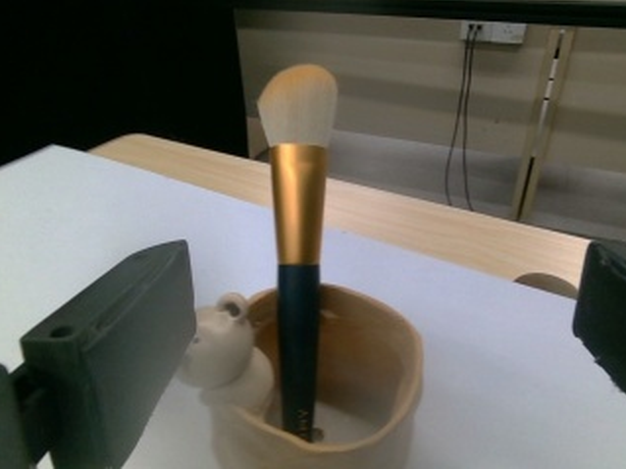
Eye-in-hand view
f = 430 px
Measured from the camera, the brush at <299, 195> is 164mm away.
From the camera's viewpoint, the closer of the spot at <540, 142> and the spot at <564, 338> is the spot at <564, 338>.
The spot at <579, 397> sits 205mm from the camera.
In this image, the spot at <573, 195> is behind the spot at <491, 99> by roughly 220mm.
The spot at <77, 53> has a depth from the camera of 1146mm.
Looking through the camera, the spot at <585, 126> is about 1196mm away.
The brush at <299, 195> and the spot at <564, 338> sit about 183mm from each other.
